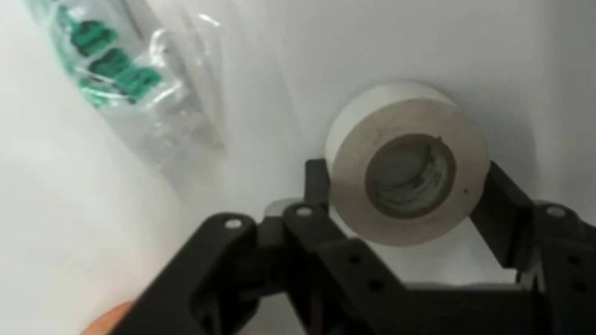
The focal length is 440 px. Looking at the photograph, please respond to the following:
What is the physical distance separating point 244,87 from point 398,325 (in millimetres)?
104

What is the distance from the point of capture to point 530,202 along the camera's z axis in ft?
0.42

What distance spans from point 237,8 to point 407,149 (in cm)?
7.5

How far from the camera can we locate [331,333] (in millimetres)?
84

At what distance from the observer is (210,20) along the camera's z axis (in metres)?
0.14

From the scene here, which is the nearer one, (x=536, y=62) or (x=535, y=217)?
(x=535, y=217)

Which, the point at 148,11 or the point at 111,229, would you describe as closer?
the point at 148,11

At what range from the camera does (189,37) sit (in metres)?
0.15

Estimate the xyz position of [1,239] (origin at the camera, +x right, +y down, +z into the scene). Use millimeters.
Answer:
(-113, 27, 174)

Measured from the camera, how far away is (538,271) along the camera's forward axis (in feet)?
0.31

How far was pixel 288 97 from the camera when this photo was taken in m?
0.16

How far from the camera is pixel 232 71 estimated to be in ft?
0.50

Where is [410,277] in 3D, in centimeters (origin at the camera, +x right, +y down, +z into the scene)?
(4.8, 4.7, 18.7)

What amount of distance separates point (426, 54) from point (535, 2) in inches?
1.55

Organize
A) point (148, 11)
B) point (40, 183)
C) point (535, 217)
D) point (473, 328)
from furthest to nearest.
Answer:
point (40, 183), point (148, 11), point (535, 217), point (473, 328)

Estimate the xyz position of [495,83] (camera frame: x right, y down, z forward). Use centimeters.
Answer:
(7.1, -3.0, 15.6)

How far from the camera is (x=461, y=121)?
144mm

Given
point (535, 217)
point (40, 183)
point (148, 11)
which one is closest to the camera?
point (535, 217)

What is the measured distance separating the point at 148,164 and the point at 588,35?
0.16 meters

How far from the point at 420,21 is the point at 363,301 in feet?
0.34

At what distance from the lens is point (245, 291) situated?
11.6 centimetres

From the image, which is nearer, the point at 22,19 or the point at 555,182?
the point at 22,19

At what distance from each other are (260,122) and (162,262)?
7.1 centimetres
